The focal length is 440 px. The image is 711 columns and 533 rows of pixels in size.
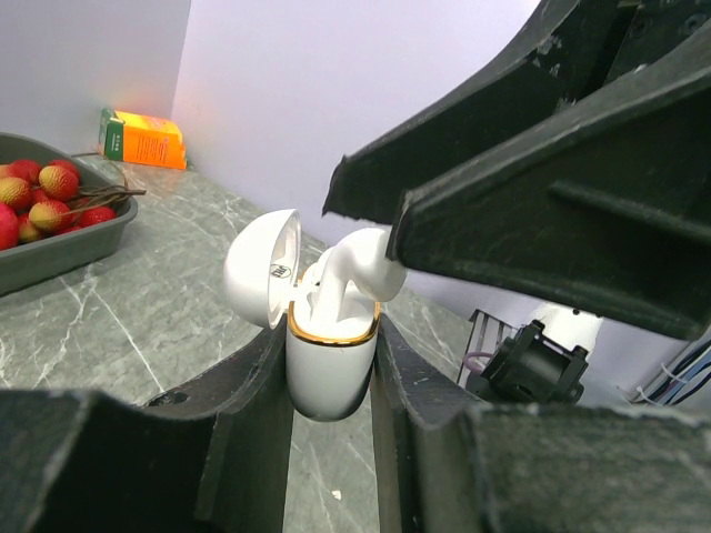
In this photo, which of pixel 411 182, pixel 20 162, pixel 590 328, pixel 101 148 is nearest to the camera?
pixel 411 182

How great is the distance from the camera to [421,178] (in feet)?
0.41

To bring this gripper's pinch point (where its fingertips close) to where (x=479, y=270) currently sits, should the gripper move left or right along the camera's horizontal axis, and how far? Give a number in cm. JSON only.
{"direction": "right", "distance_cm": 3.2}

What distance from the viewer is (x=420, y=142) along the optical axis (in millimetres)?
122

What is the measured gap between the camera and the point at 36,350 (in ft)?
1.28

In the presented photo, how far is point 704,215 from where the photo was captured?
0.313 ft

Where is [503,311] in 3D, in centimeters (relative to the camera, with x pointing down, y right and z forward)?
(7.4, 26.4, 76.5)

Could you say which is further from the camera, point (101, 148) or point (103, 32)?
point (101, 148)

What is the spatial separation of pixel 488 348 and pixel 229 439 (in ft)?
2.20

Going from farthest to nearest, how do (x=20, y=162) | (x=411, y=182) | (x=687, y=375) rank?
(x=687, y=375) → (x=20, y=162) → (x=411, y=182)

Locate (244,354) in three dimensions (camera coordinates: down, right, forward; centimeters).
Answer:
(2.0, -2.5, 10.2)

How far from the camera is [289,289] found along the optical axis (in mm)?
119

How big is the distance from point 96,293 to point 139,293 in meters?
0.04

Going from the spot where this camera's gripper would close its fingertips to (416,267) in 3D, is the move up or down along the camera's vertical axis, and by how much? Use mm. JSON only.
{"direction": "up", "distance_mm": 18}

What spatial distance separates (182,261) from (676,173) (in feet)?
1.90

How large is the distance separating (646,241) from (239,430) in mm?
97

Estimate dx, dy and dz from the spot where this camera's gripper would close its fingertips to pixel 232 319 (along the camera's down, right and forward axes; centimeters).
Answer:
(4.3, -14.1, 37.7)

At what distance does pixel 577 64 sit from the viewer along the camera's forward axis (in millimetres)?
129

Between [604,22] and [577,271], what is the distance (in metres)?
0.08

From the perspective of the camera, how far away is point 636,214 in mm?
93

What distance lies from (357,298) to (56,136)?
2.679 feet

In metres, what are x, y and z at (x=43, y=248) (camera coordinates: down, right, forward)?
(-0.021, -0.303, 0.421)

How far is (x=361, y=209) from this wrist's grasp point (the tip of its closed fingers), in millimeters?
44

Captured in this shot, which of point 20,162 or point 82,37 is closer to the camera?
point 20,162

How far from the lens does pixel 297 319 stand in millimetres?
108

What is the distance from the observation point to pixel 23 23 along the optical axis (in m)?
0.59

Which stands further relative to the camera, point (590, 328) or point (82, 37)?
point (82, 37)
